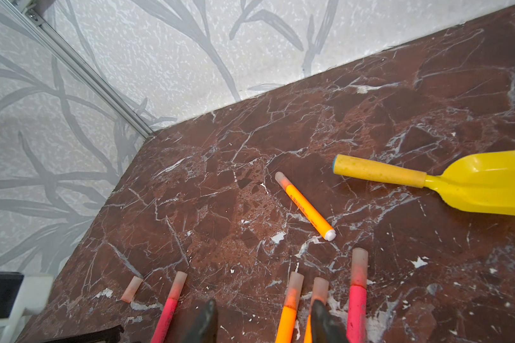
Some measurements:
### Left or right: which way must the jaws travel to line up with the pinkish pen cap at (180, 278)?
left

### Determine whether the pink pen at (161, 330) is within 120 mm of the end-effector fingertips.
No

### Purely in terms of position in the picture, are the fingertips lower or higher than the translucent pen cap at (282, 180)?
Lower

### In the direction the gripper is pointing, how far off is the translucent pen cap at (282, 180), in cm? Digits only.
24.2

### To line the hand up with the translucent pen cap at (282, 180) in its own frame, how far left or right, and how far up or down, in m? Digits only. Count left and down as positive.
(-0.037, 0.056)

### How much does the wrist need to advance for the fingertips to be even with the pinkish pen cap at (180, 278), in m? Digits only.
0.173

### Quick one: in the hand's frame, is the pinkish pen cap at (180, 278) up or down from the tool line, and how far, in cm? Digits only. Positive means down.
17.6

